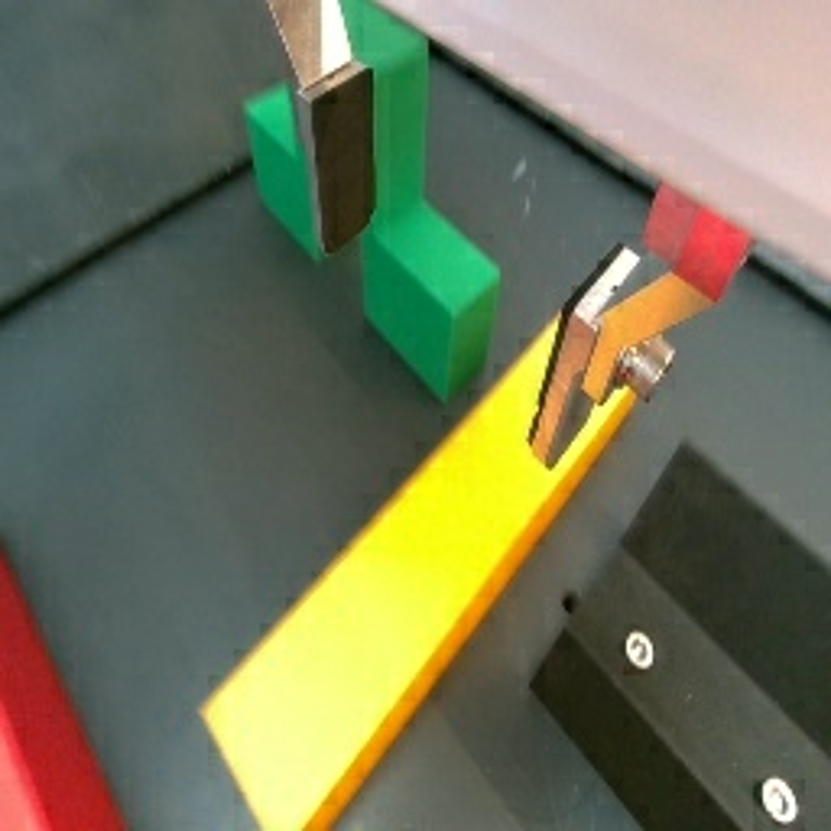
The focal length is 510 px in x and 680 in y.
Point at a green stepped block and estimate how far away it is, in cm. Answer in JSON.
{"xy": [430, 293], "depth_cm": 21.4}
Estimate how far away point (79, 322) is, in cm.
26.1
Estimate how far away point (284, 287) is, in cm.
27.6
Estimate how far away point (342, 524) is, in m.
0.213
